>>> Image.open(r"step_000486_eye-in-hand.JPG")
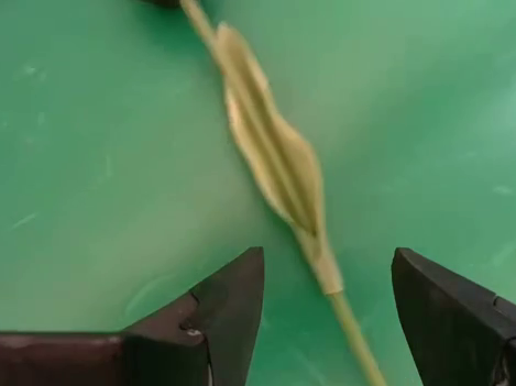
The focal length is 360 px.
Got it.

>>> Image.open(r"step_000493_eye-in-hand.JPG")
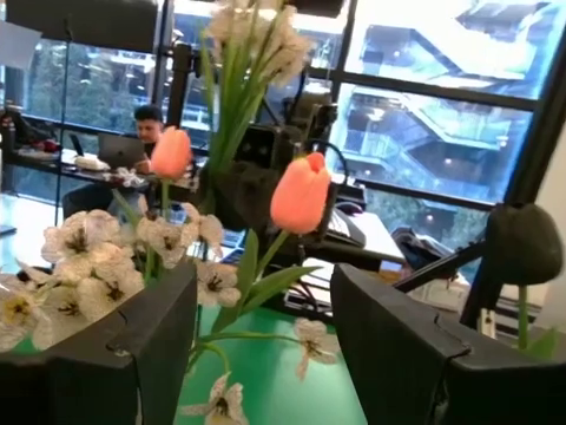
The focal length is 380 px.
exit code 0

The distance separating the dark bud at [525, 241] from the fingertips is 17.4 cm.
